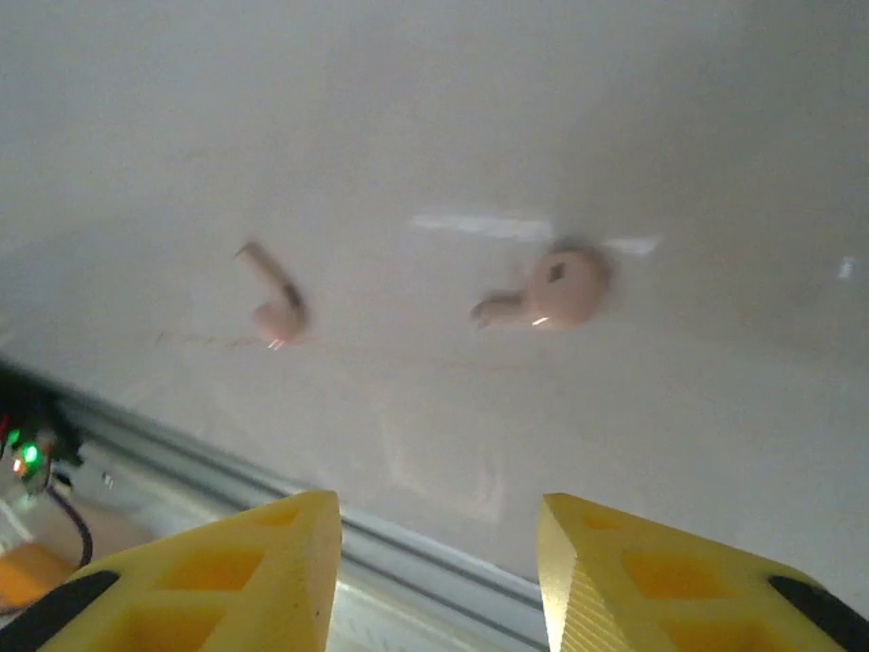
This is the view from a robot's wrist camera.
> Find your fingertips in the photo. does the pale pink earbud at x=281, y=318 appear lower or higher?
higher
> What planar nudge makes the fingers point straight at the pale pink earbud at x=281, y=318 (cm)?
left by 4.8 cm, up by 0.1 cm
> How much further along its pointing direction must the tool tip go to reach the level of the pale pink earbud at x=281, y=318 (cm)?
7.8 cm
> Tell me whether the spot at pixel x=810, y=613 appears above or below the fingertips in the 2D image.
below
